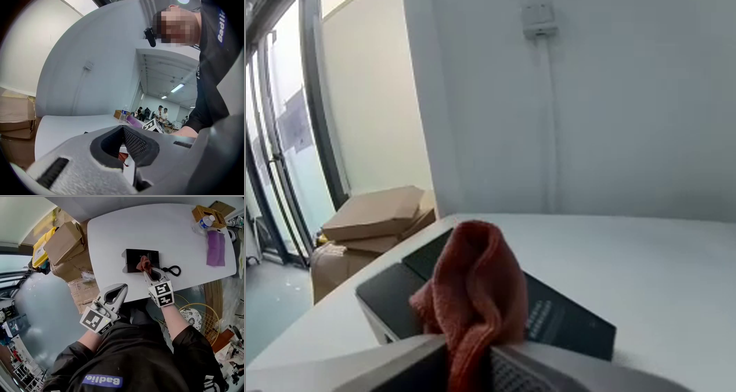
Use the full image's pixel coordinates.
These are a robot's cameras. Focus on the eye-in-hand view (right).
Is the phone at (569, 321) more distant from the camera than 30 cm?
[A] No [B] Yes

A

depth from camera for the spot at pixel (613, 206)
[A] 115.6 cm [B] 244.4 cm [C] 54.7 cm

C

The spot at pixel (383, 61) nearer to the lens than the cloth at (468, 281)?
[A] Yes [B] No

B

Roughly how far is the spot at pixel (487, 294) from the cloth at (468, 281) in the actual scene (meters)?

0.012 m

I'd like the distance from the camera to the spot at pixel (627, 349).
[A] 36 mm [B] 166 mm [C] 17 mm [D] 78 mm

B

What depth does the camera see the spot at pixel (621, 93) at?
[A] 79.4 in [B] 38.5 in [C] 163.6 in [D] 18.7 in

D

